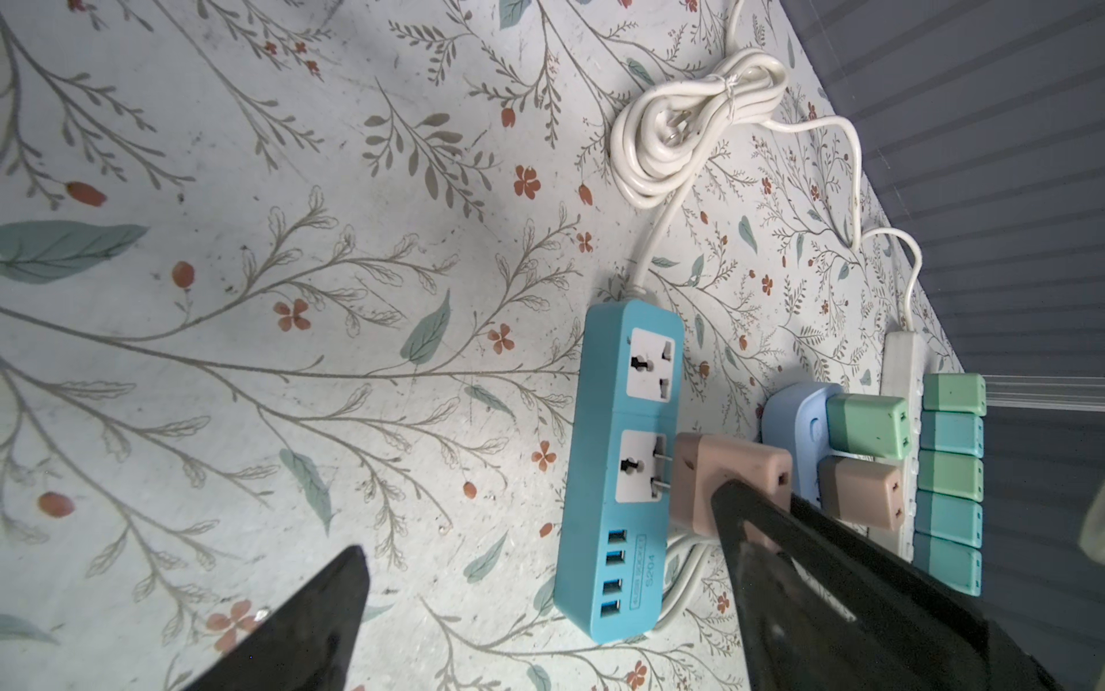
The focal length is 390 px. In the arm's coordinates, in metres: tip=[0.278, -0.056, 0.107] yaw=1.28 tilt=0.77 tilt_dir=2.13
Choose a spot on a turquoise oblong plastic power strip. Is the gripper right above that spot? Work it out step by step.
Turquoise oblong plastic power strip: at (622, 467)
Spot straight below the gripper: (433, 484)
Offset right in the picture: about 0.089 m
Offset up in the picture: about 0.000 m
Picture right, in the arm's axes = (cos(yaw), sin(yaw)) = (cos(1.28), sin(1.28)) = (0.287, 0.958)
Picture up, in the arm's axes = (-sin(yaw), cos(yaw)) = (-0.958, 0.287)
Move = offset right * picture right + offset up * picture up = 0.089 * (0.287, 0.958) + 0.000 * (-0.958, 0.287) = (0.026, 0.085) m
Goal = tip + move = (0.278, -0.056) + (0.026, 0.085) = (0.304, 0.029) m
Length of the move = sqrt(0.026^2 + 0.085^2) = 0.089 m
Lined up (within 0.02 m)? 0.089 >= 0.02, so no
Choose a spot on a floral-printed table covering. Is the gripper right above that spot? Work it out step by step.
Floral-printed table covering: at (269, 269)
Spot straight below the gripper: (433, 484)
Offset right in the picture: about -0.063 m
Offset up in the picture: about 0.082 m
Picture right, in the arm's axes = (cos(yaw), sin(yaw)) = (cos(1.28), sin(1.28)) = (0.287, 0.958)
Picture up, in the arm's axes = (-sin(yaw), cos(yaw)) = (-0.958, 0.287)
Move = offset right * picture right + offset up * picture up = -0.063 * (0.287, 0.958) + 0.082 * (-0.958, 0.287) = (-0.097, -0.037) m
Goal = tip + move = (0.278, -0.056) + (-0.097, -0.037) = (0.181, -0.093) m
Length of the move = sqrt((-0.097)^2 + (-0.037)^2) = 0.104 m
Lined up (within 0.02 m)? 0.104 >= 0.02, so no
